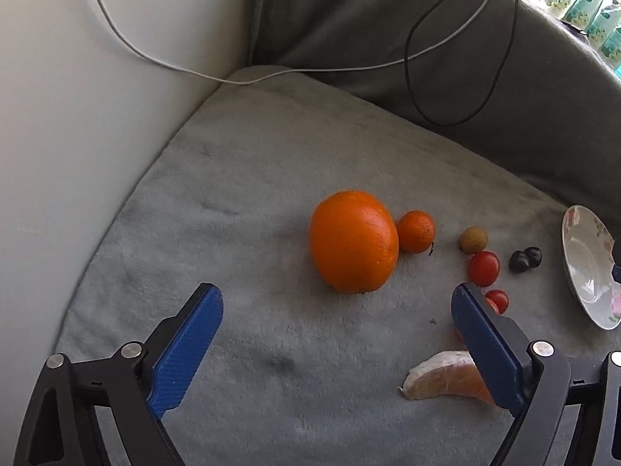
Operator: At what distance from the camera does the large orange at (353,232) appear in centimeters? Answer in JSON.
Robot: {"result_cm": 19.6}
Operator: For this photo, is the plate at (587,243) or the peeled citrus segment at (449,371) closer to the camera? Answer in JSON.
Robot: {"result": "peeled citrus segment"}
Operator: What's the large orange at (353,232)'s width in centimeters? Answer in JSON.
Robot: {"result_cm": 6.0}
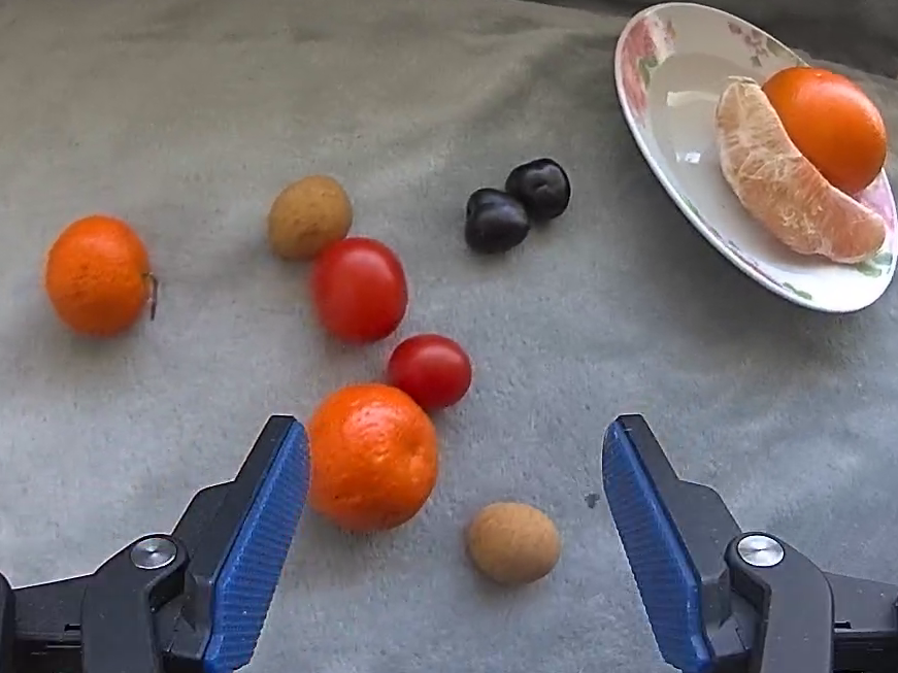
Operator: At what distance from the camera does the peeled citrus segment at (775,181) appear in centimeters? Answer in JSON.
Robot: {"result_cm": 25.9}
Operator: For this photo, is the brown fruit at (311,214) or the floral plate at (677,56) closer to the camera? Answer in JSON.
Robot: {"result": "brown fruit"}
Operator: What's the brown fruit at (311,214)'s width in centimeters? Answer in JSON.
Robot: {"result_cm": 3.0}
